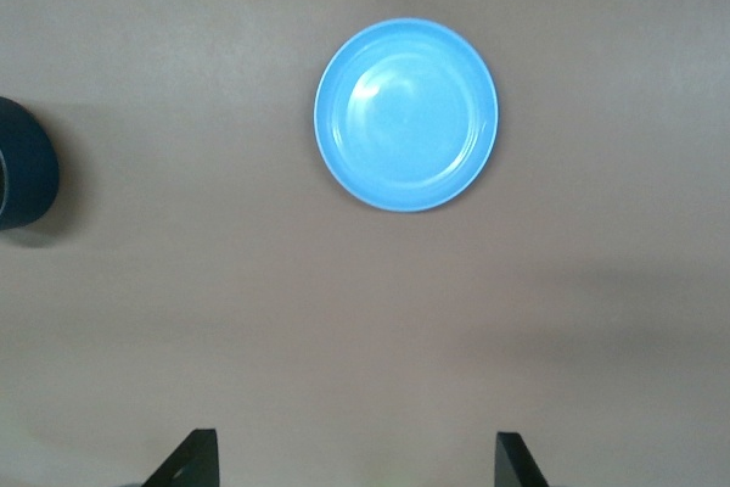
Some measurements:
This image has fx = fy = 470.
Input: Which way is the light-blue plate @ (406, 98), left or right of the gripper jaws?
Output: right
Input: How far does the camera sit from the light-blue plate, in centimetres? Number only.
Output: 51.8
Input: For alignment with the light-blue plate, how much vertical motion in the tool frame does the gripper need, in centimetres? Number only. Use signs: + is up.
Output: 20.8
